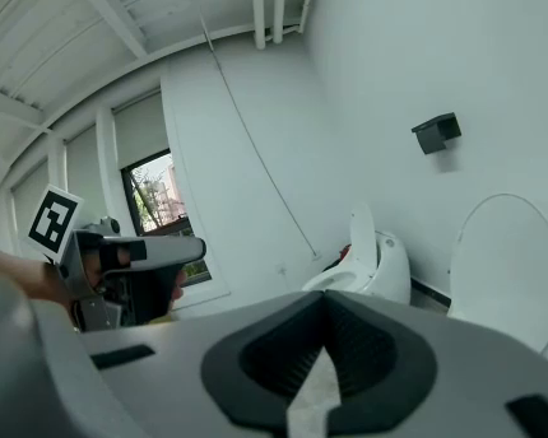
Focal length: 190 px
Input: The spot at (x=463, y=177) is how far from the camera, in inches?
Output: Maybe 20.6 in.
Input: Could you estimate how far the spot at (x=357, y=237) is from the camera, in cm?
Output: About 110.5 cm from the camera.
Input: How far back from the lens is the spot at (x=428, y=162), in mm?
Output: It's roughly 688 mm from the lens.
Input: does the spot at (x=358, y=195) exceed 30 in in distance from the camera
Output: yep
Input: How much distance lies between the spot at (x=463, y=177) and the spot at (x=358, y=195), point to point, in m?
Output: ~1.087 m
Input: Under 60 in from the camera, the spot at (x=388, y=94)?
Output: yep
